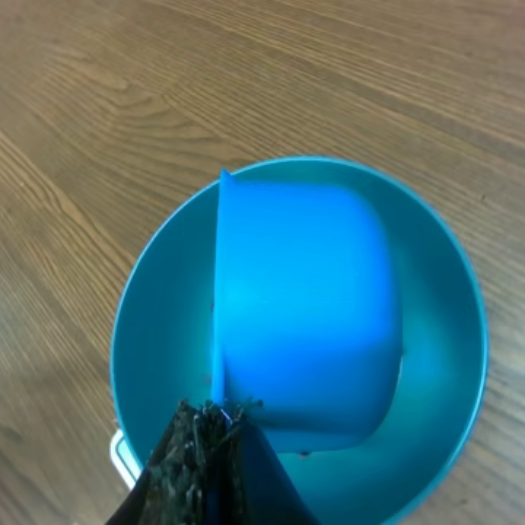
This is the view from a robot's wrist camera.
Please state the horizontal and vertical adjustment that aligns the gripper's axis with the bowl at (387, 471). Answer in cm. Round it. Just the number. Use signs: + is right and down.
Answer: (7, 9)
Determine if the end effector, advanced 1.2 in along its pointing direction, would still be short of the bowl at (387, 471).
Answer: Yep.
